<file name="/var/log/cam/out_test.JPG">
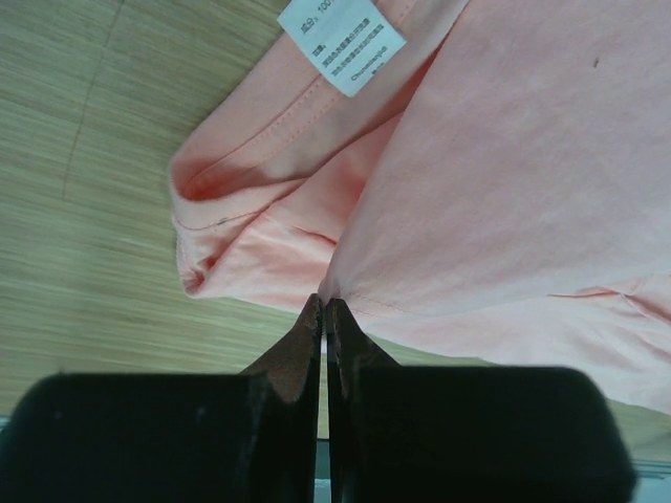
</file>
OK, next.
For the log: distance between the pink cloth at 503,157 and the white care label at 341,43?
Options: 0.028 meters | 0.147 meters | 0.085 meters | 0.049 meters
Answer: 0.085 meters
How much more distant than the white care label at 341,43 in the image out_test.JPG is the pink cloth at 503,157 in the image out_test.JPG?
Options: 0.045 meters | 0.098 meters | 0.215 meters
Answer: 0.045 meters
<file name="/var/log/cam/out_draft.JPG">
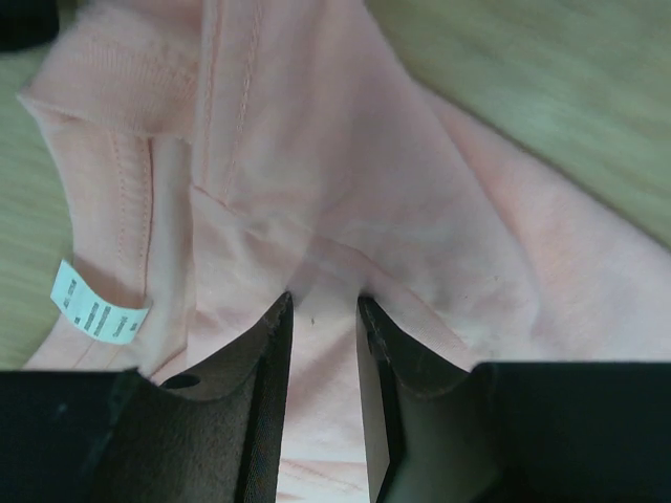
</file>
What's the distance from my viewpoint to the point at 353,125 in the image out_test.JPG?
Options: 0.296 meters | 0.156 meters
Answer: 0.156 meters
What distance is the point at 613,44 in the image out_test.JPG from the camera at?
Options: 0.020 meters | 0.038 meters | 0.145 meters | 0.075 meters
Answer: 0.145 meters
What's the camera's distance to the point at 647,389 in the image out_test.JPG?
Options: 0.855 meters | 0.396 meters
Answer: 0.396 meters
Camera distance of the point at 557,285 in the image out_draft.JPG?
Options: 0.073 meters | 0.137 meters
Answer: 0.137 meters
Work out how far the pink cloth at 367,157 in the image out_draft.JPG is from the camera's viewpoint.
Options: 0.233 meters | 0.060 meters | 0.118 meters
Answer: 0.118 meters
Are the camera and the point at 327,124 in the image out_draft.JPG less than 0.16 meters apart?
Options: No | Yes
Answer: Yes
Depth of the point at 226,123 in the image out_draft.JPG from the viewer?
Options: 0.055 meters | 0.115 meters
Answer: 0.115 meters
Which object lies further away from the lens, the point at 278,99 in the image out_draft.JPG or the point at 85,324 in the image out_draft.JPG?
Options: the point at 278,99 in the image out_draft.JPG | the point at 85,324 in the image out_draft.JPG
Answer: the point at 85,324 in the image out_draft.JPG
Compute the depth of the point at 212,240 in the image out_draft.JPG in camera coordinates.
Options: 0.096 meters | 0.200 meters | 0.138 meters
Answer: 0.138 meters
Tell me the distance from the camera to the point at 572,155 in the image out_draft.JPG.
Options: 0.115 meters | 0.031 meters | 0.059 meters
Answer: 0.115 meters
